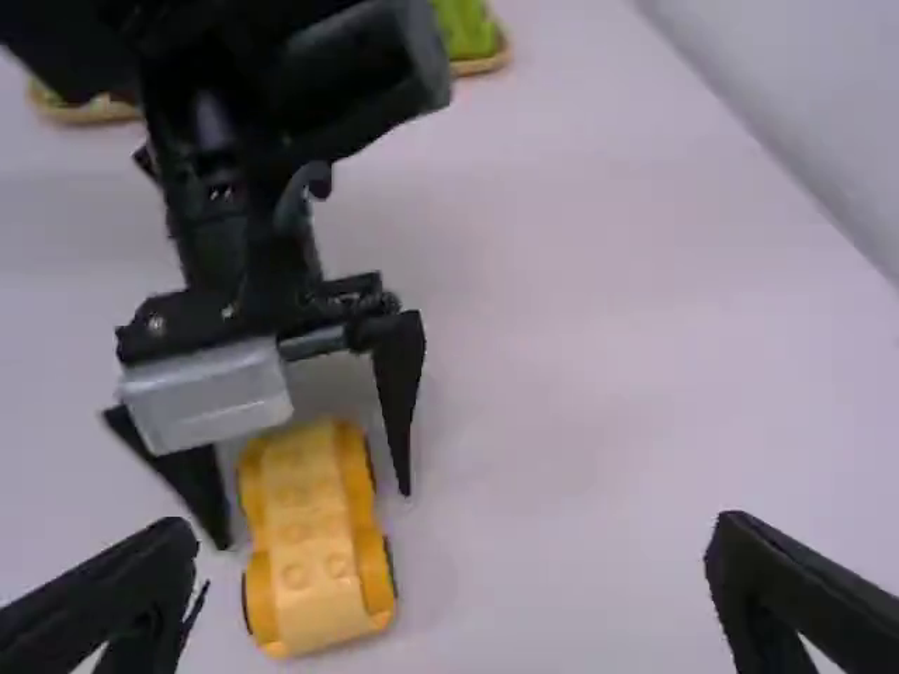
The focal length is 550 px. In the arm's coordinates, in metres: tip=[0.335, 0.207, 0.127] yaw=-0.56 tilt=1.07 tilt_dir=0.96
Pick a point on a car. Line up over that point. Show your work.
Car: pixel (311, 534)
Going straight down, the gripper lands at: (425, 652)
Gap right in the image ≈ -0.048 m
Gap up in the image ≈ 0.037 m
Image right, in the arm's axes = (cos(yaw), sin(yaw)) = (cos(-0.56), sin(-0.56)) = (0.847, -0.531)
Image up, in the arm's axes = (-sin(yaw), cos(yaw)) = (0.531, 0.847)
Move = gap right × image right + gap up × image up = -0.048 × (0.847, -0.531) + 0.037 × (0.531, 0.847) = (-0.021, 0.057) m
Target = tip + move = (0.335, 0.207) + (-0.021, 0.057) = (0.314, 0.264) m
Length of the move = √((-0.021)² + 0.057²) = 0.061 m
Lined up already (within 0.02 m)? 0.061 ≥ 0.02, so no
